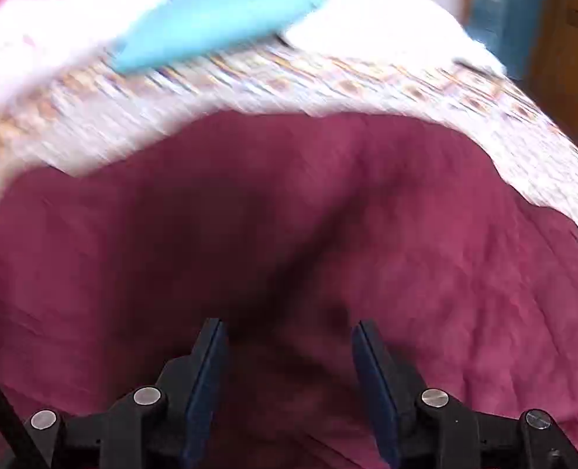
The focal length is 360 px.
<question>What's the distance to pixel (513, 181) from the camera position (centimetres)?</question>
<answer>It's 38.0 cm away.</answer>
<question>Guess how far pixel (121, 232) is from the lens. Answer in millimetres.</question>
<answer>Pixel (121, 232) sits about 197 mm away.</answer>
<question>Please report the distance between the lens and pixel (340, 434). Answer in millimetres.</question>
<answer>About 130 mm.</answer>
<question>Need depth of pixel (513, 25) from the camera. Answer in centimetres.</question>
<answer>224.1 cm from the camera.</answer>
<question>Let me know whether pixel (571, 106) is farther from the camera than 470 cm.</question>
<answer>no</answer>
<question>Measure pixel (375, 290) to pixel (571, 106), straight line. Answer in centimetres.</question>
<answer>It comes to 281.1 cm.</answer>
